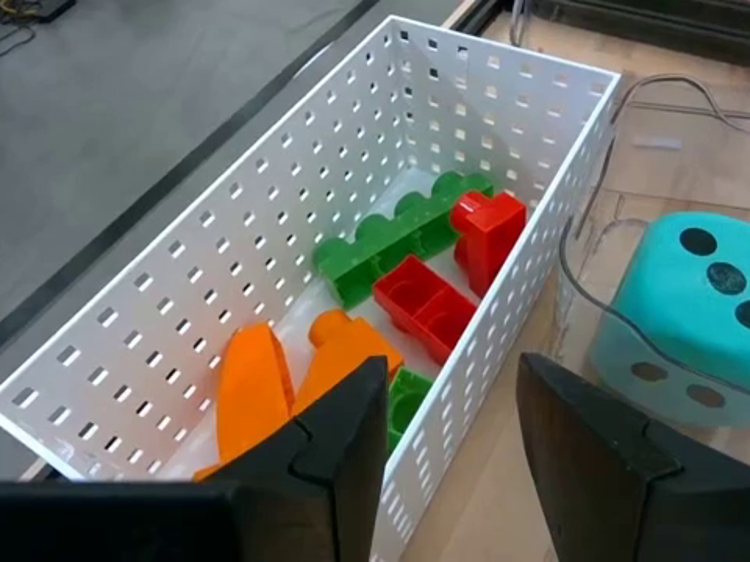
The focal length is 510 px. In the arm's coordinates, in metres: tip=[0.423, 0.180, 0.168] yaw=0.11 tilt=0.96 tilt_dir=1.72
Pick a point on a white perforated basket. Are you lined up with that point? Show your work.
White perforated basket: pixel (221, 297)
Where the gripper would land if lowered vertically: (456, 524)
Error right in the picture ≈ -0.118 m
Error up in the picture ≈ 0.101 m
Picture right, in the arm's axes = (cos(yaw), sin(yaw)) = (cos(0.11), sin(0.11)) = (0.994, 0.110)
Picture up, in the arm's axes = (-sin(yaw), cos(yaw)) = (-0.110, 0.994)
Move = error right * picture right + error up * picture up = -0.118 * (0.994, 0.110) + 0.101 * (-0.110, 0.994) = (-0.128, 0.087) m
New position = tip + move = (0.423, 0.180) + (-0.128, 0.087) = (0.295, 0.267) m
Distance to move = sqrt((-0.128)^2 + 0.087^2) = 0.155 m
Lined up (within 0.02 m)? 0.155 >= 0.02, so no
